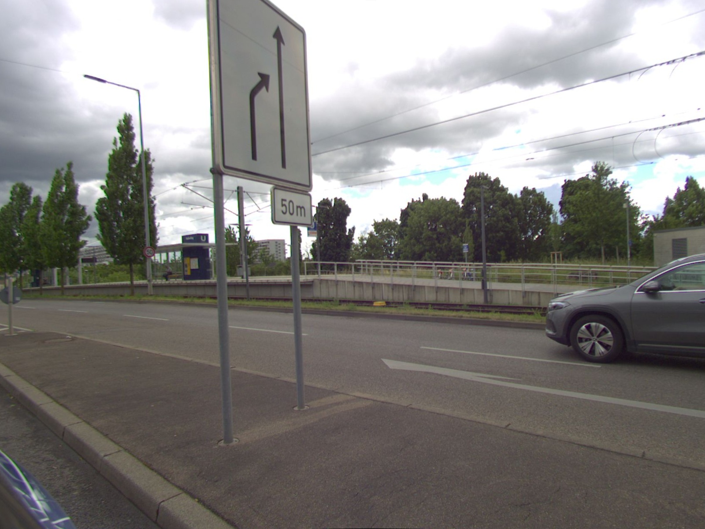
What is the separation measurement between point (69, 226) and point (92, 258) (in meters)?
24.4

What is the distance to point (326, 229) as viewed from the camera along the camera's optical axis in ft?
190

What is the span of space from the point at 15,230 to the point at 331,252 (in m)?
32.0

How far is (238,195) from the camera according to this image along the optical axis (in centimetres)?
3164

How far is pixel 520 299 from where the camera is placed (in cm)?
1688

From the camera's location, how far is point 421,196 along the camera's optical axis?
167 feet

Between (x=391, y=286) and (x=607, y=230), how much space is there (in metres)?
18.2

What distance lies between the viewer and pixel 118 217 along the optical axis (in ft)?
84.8

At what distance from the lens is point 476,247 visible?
1714 inches

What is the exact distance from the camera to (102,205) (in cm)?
2642

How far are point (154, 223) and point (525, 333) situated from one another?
24.0 m

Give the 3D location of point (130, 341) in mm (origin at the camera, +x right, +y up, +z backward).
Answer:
(-4911, -1662, -10012)

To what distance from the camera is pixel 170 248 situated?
35804mm

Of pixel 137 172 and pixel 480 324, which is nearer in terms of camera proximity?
pixel 480 324

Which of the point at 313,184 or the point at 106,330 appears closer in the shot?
the point at 313,184

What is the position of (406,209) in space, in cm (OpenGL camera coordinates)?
(634, 633, -5138)

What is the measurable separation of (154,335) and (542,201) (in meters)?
43.6

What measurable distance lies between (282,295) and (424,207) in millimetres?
25141

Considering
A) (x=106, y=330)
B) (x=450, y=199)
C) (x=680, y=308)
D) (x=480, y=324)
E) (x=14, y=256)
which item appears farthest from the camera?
(x=450, y=199)

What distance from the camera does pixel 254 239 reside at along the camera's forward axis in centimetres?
5451

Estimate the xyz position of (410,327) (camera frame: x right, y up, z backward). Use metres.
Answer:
(1.45, -1.51, -10.75)

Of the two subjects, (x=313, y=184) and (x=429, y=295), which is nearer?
(x=313, y=184)

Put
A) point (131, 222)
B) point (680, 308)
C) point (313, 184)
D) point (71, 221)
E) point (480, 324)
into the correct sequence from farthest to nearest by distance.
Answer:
point (71, 221) → point (131, 222) → point (480, 324) → point (680, 308) → point (313, 184)
